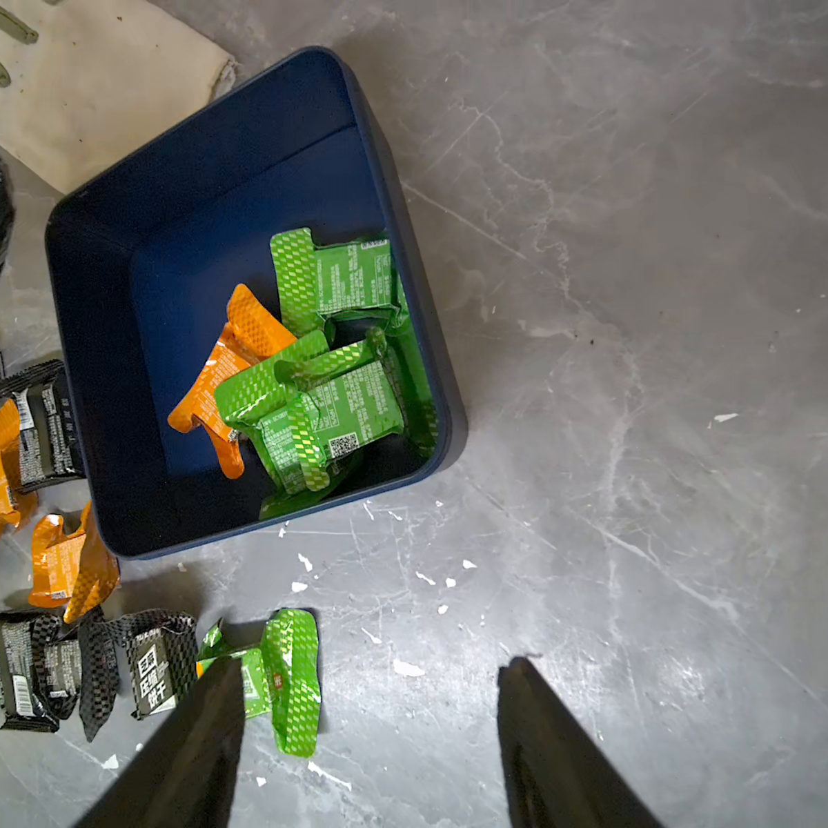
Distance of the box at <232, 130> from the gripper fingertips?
252 millimetres
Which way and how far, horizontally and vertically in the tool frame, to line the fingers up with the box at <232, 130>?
left: 68 millimetres, then up: 104 millimetres
